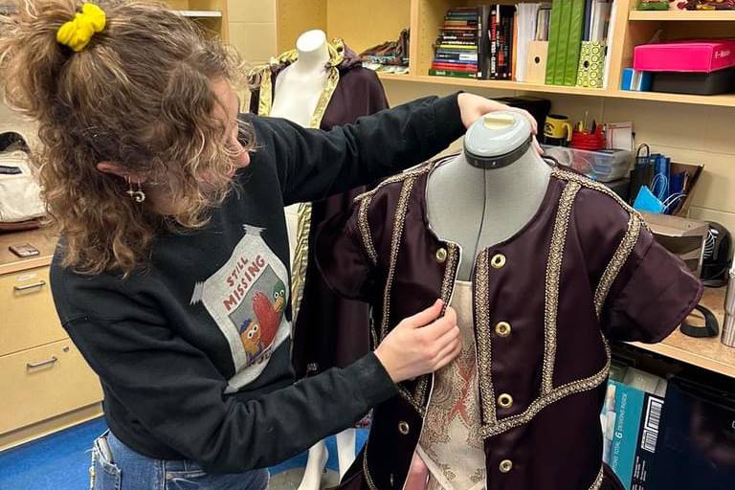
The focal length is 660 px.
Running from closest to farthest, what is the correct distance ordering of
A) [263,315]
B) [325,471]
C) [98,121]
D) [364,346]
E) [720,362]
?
[98,121]
[263,315]
[720,362]
[364,346]
[325,471]

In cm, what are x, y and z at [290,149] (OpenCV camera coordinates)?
(-13, -16, 108)

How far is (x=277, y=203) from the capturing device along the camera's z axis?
103 centimetres

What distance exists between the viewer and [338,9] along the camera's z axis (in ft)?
9.25

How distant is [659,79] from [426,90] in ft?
3.47

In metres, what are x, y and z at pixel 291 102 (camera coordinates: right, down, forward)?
(-0.22, -0.41, 1.90)

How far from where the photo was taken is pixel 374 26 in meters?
2.71

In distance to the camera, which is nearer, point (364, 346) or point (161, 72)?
point (161, 72)

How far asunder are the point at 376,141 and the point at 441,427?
49 centimetres

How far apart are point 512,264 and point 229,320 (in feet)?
1.33

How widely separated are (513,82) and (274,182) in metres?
1.26

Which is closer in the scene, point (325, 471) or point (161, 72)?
point (161, 72)

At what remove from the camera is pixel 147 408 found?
33.2 inches

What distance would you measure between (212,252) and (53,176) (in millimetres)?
226

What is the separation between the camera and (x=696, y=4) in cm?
167

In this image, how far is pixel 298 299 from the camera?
1.89 m

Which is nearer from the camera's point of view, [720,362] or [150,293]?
[150,293]

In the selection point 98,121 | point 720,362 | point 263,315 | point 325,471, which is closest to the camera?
point 98,121

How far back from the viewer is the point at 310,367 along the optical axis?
6.44ft

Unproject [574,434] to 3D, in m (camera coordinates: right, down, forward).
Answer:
(0.29, 0.26, 0.91)

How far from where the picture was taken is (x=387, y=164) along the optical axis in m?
1.14

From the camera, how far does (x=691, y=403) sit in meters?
1.72

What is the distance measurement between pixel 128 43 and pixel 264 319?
45 centimetres
